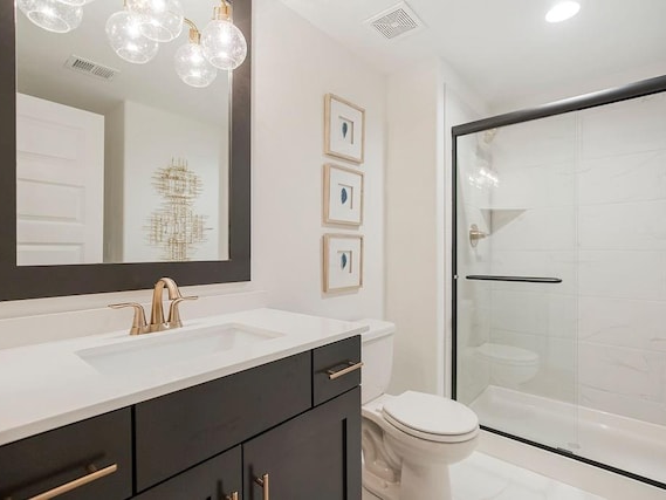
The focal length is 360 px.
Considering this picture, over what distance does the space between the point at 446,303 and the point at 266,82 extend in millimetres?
1577

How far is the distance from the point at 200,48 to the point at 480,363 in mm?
2309

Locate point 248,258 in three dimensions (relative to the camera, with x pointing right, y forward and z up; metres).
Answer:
(-0.34, 1.46, -0.03)

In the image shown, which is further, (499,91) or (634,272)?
(499,91)

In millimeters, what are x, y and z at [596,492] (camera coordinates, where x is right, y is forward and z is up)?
(1266, 1689, -1164)

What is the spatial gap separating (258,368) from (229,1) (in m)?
1.39

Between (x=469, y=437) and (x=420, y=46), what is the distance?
1.94 metres

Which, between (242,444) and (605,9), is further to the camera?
(605,9)

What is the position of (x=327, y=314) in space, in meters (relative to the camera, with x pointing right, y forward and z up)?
(-0.03, 1.85, -0.34)

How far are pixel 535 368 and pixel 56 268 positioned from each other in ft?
8.16

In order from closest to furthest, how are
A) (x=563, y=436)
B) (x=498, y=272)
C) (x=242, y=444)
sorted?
(x=242, y=444) < (x=563, y=436) < (x=498, y=272)

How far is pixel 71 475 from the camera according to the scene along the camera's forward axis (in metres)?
0.55

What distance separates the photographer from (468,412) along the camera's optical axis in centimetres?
152

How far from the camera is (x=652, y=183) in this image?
82.7 inches

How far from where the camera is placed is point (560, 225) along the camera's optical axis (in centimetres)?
224

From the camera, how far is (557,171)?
7.36 ft

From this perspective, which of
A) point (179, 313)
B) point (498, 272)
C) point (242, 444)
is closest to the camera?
point (242, 444)

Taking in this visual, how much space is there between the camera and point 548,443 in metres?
1.95

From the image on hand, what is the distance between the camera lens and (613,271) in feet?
7.38

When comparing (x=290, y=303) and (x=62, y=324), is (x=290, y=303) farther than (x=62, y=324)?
Yes

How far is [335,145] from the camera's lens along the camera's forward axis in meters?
1.86

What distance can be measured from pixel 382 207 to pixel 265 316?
1212 mm

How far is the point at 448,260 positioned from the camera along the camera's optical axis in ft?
7.20
